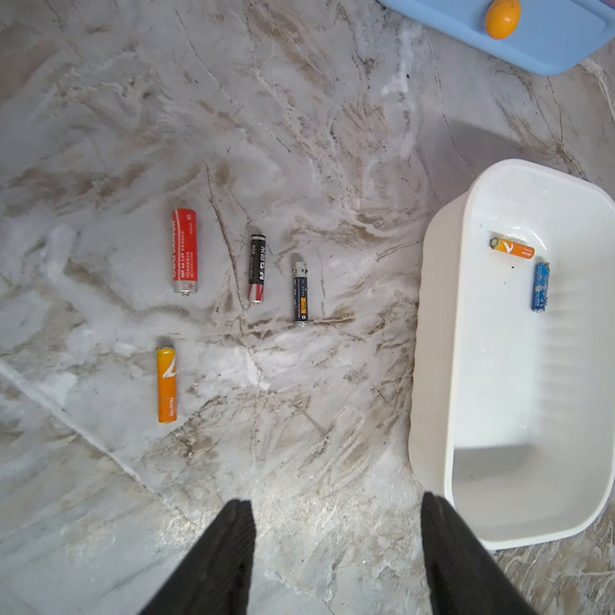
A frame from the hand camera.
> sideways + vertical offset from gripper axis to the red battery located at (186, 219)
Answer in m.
0.093 m to the left and 0.045 m up.
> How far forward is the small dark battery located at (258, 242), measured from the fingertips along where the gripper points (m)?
0.164 m.
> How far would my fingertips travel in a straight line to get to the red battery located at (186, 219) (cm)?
18.3 cm.
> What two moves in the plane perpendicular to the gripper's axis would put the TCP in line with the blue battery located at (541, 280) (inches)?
7.2 in to the right and 0.9 in down.
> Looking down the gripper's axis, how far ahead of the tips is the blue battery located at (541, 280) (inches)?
9.0 in.
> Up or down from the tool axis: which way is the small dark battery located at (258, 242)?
Up.
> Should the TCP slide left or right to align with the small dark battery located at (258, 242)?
Left.
